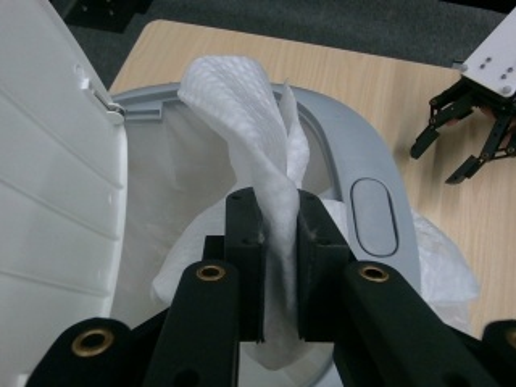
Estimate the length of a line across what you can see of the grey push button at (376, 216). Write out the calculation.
Physical size ≈ 2.0 cm
Opposite edges: (355, 221), (392, 214)
Apparent size = √((392 - 355)² + (221 - 214)²) = 38 px
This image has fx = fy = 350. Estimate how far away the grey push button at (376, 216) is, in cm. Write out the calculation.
Depth = focal length × physical size / apparent size = 350 × 2.0 / 38 = 18.4 cm
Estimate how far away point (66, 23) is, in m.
1.582
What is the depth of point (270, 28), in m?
1.476
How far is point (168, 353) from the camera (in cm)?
5.2
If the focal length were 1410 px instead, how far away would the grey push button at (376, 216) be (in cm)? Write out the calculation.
Depth = focal length × physical size / apparent size = 1410 × 2.0 / 38 = 74.2 cm
